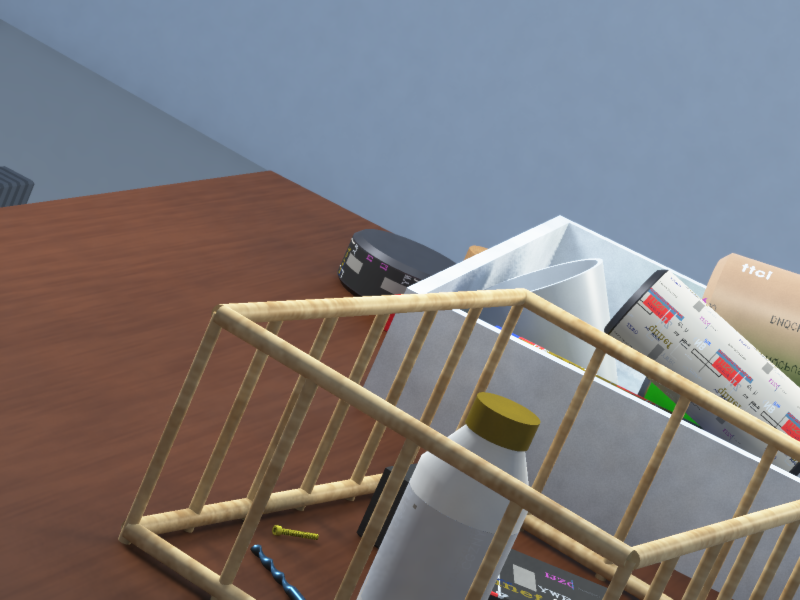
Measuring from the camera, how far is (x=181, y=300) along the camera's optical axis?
1.528 m

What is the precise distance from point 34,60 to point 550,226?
4167 millimetres

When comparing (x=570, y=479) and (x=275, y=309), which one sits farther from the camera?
(x=570, y=479)

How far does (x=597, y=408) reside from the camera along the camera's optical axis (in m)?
1.434

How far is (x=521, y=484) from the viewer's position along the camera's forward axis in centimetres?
105.0

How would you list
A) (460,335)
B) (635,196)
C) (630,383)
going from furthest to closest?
(635,196) > (630,383) > (460,335)

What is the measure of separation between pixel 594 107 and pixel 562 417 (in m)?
3.982

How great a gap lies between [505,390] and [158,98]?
4.507 metres

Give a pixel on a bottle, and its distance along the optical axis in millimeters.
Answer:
(453,511), 1122 millimeters

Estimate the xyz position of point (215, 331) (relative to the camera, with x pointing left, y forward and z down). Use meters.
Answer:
(0.078, 1.115, 0.013)

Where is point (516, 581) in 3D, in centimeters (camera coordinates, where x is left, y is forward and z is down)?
(-5.4, 121.6, 13.0)

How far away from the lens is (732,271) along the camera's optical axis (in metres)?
1.658

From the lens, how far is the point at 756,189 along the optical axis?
5.221 m

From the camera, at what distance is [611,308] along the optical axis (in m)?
1.825

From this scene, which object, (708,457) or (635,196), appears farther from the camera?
(635,196)

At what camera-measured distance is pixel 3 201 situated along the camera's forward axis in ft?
13.058

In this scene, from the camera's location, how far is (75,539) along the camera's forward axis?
112.1 centimetres

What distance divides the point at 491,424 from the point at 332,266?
0.639 meters
